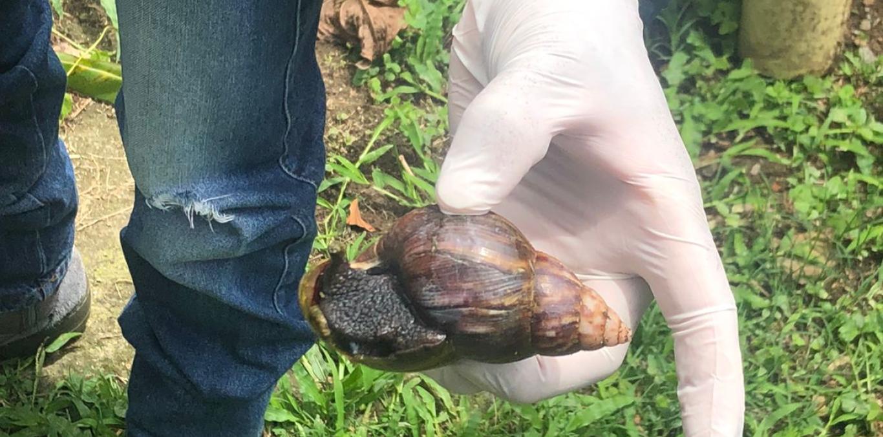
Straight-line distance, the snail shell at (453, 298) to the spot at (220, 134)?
10.5 cm.
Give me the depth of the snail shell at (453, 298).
47.6 cm.
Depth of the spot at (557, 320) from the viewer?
48.8 cm.
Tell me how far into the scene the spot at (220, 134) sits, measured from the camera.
46.9 cm.
